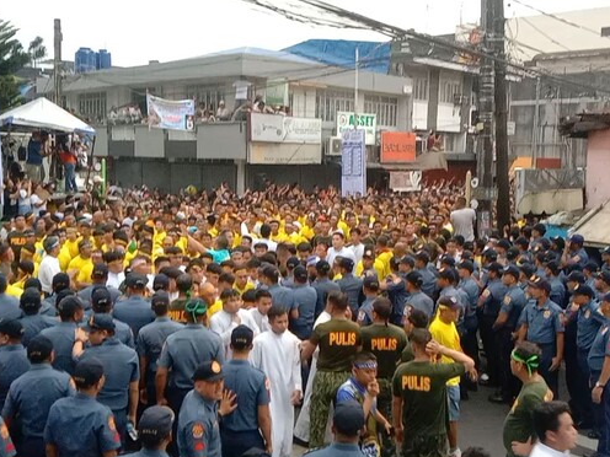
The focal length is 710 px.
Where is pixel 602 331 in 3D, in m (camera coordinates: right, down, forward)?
(3.03, 1.05, 7.21)

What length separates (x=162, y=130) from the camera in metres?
29.4

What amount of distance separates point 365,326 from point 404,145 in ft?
83.9

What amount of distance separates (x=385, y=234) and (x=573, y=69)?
38.5 metres

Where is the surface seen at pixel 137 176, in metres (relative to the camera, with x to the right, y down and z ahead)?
(-7.83, -2.44, 32.98)

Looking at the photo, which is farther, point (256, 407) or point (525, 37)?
point (525, 37)

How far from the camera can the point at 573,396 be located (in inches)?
332

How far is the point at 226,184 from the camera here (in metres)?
28.7

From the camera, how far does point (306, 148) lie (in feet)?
95.3

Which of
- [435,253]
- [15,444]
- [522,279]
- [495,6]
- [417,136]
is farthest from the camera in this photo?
[417,136]

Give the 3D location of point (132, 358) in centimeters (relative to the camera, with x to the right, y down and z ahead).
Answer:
(-141, 106, 576)

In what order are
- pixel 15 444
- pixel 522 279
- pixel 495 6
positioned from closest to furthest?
pixel 15 444
pixel 522 279
pixel 495 6

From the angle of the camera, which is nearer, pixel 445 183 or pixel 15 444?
pixel 15 444

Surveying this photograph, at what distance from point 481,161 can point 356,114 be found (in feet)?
51.8

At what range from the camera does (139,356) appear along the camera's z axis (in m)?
6.47

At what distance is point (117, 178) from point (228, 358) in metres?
28.8

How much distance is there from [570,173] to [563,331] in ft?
42.4

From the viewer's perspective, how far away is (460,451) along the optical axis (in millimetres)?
7281

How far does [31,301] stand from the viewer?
20.9 ft

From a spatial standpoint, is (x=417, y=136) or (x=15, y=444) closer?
(x=15, y=444)

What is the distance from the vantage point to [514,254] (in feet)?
35.5

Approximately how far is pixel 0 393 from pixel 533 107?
1596 inches

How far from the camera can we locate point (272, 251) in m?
11.1
